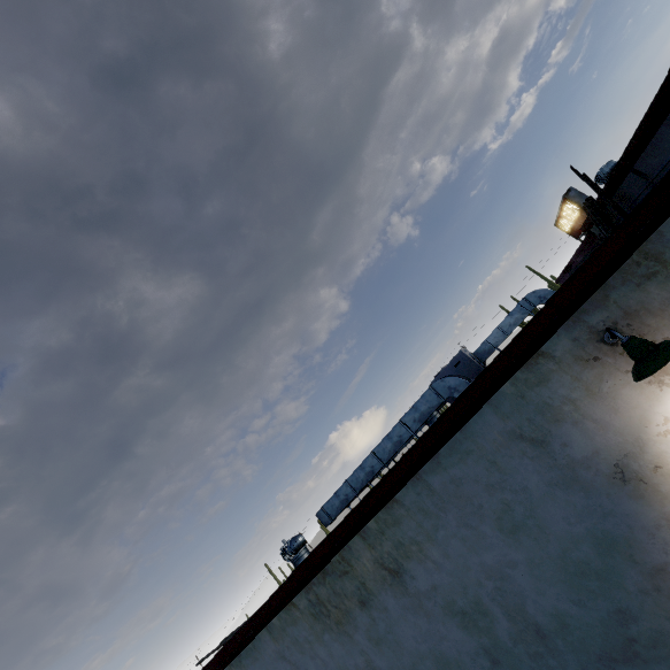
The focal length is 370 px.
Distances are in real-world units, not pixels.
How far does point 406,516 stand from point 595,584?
2.00m

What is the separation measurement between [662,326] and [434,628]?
13.9ft

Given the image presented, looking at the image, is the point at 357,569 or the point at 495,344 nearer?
the point at 357,569

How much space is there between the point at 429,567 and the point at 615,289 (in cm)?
377

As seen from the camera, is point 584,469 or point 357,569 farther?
point 357,569

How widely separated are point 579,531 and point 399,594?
2331mm

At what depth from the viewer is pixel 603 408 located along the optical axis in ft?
12.0

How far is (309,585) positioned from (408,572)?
1607 millimetres

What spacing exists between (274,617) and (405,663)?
2.04m

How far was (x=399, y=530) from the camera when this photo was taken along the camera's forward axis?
463cm

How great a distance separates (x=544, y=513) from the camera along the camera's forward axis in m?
3.89

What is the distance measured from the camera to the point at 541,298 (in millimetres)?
9879

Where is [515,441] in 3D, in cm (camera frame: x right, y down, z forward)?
(199, 119, 401)

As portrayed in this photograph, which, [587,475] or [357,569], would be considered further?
[357,569]

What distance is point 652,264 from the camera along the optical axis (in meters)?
3.48

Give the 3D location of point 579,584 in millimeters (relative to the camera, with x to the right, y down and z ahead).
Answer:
(2555, 2608, 3747)

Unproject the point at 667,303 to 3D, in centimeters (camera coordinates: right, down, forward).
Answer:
(309, -28, 343)

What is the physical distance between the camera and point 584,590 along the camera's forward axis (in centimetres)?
373

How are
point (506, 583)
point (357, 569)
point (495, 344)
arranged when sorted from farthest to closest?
1. point (495, 344)
2. point (357, 569)
3. point (506, 583)

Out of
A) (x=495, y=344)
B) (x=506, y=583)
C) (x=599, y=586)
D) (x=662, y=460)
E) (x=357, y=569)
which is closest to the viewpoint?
(x=662, y=460)

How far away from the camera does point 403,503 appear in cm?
460

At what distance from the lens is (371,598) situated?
4811 mm

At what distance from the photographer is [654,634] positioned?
3.47 meters
